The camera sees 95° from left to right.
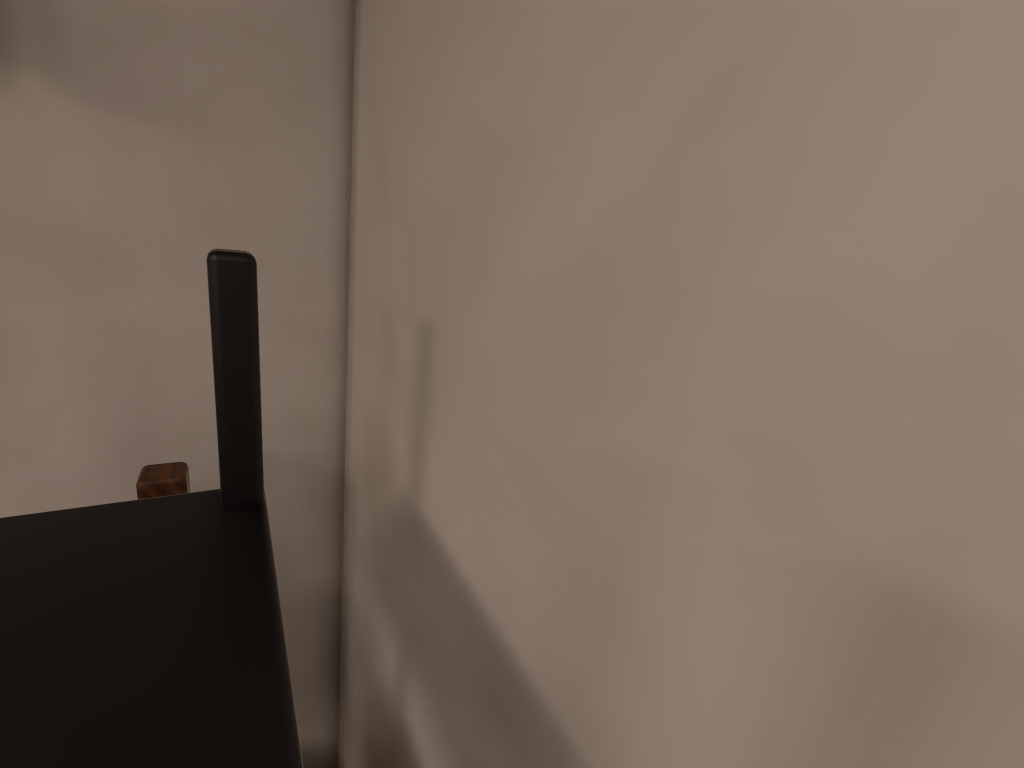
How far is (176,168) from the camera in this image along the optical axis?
29.23 inches

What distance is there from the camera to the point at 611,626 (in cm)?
30.3

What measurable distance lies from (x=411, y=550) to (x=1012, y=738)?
1.970 feet

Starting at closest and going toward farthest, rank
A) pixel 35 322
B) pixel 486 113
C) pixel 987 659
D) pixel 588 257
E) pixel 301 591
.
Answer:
pixel 987 659, pixel 588 257, pixel 486 113, pixel 35 322, pixel 301 591

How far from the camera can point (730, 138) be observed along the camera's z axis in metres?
0.218

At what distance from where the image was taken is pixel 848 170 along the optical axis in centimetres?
17.7

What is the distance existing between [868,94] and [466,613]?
1.683 ft

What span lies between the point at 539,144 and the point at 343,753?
149.4cm

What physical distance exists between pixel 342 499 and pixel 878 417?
1.055 meters

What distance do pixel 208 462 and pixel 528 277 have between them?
0.827 meters

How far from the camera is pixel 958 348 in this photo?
0.500ft

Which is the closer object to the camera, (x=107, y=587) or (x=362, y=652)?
(x=107, y=587)

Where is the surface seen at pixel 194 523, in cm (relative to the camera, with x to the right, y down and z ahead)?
(-28.0, 12.3, 41.4)

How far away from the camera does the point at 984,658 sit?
0.150 metres

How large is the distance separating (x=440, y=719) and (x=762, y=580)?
53.3cm

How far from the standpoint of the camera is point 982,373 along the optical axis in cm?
14.8

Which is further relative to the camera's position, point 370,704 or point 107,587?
point 370,704

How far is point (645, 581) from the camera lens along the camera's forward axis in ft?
0.903

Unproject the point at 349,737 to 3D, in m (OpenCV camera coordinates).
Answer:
(-0.391, 0.850, 1.126)

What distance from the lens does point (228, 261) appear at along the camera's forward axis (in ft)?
1.247

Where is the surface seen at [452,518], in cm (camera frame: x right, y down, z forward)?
(-6.6, 15.0, 52.2)

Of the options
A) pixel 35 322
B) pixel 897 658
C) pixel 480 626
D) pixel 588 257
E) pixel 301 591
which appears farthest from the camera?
pixel 301 591

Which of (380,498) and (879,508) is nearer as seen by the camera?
(879,508)
